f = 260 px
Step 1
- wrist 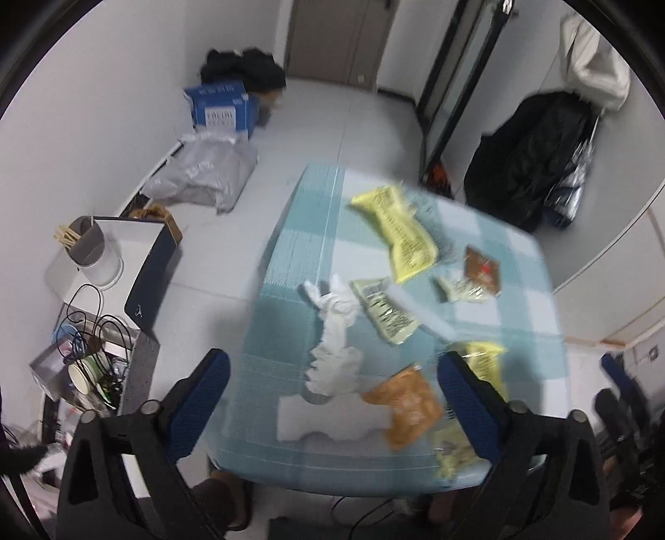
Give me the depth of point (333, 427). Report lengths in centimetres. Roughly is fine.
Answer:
Roughly 17 cm.
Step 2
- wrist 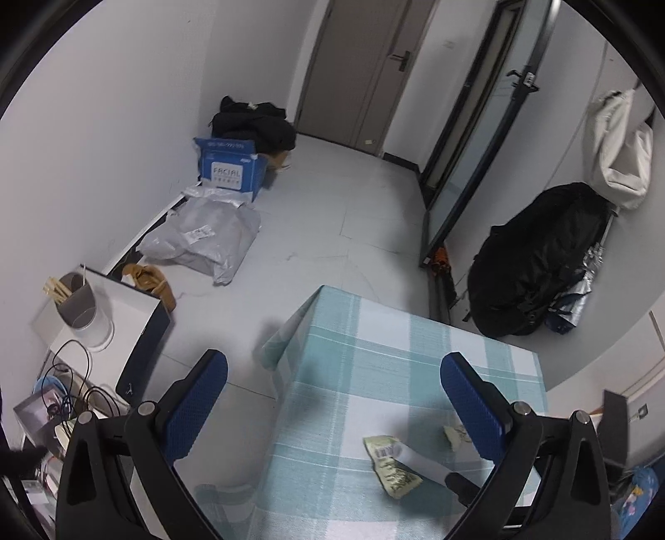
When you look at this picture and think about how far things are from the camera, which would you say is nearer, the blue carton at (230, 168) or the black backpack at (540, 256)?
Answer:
The black backpack is in front.
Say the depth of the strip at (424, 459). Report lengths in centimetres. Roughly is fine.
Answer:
About 21 cm from the camera.
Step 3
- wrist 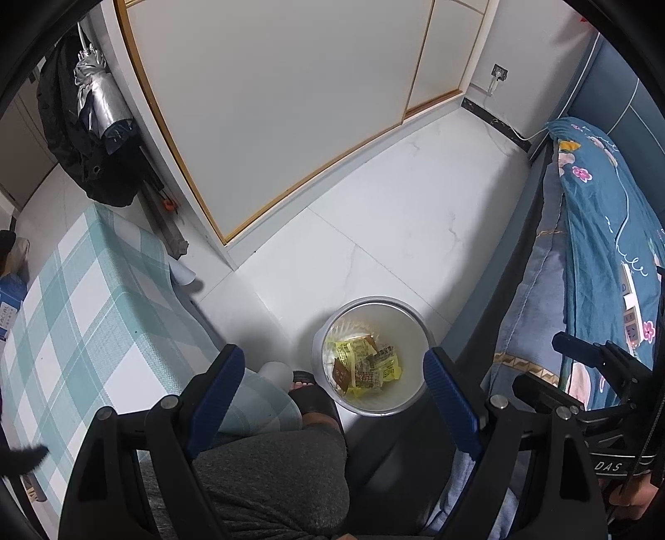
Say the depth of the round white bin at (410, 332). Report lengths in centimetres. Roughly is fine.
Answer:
Roughly 46 cm from the viewpoint.
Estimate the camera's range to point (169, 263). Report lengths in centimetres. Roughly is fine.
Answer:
It's 45 cm away.
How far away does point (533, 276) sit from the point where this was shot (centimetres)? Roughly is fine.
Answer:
It's roughly 32 cm from the lens.
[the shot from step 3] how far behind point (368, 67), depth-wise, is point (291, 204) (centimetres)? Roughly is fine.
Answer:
23 cm farther.
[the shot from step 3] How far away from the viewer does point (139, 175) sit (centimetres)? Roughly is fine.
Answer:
40 cm.
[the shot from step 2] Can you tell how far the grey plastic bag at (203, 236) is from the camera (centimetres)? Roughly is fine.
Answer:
Approximately 74 cm.
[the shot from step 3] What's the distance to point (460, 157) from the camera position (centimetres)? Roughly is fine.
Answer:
Point (460, 157) sits about 95 cm away.
